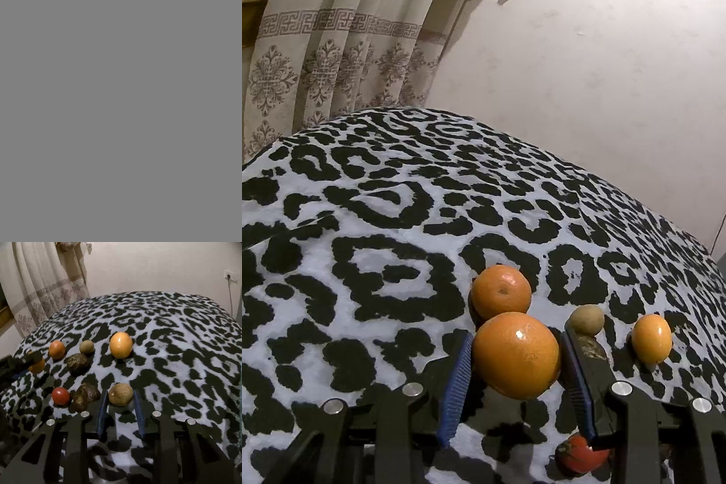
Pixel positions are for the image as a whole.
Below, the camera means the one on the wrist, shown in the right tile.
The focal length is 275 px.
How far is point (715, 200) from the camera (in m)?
1.060
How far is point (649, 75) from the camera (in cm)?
81.5
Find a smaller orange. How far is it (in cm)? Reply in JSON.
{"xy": [501, 289], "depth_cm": 16.8}
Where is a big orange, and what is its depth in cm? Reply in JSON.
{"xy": [517, 354], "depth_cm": 10.4}
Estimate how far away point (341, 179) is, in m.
0.197
